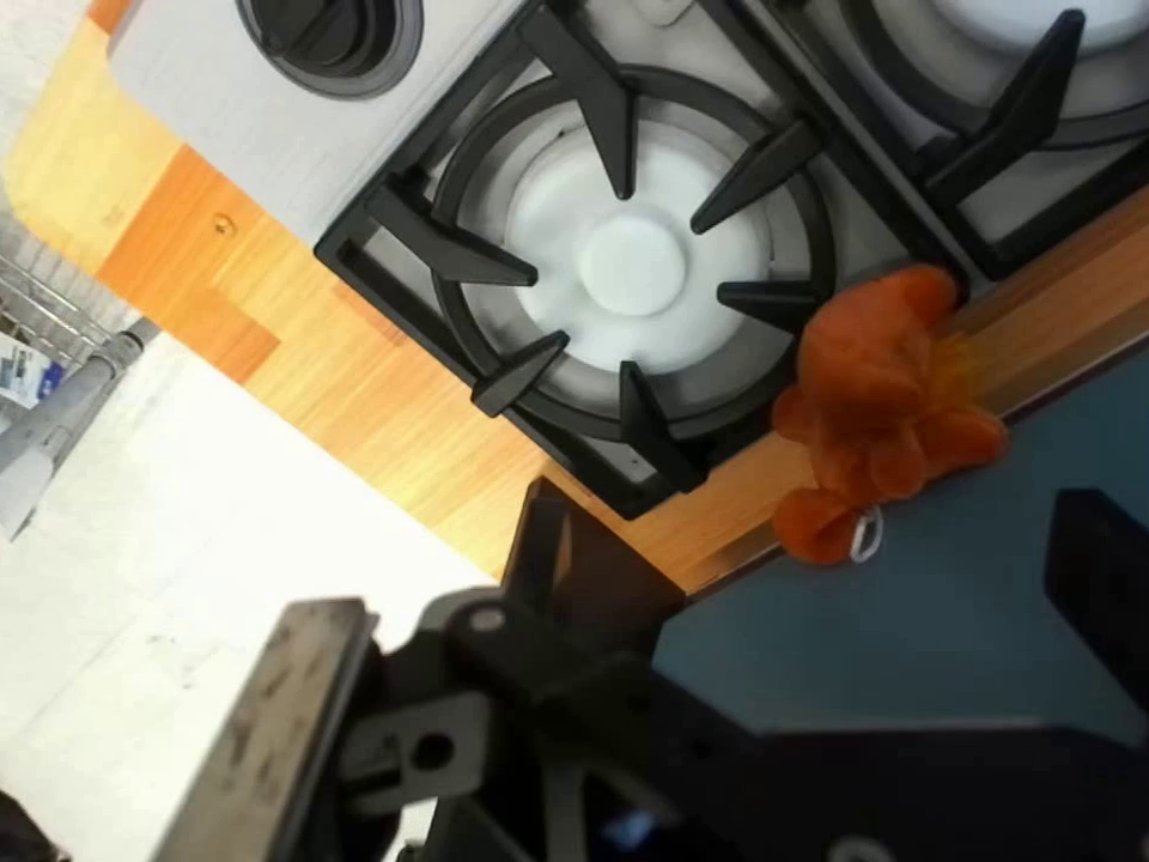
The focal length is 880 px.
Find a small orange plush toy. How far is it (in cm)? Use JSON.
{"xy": [888, 423], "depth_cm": 21.4}
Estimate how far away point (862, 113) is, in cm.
21.7
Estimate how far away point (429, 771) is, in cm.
11.4
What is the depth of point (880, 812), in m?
0.075
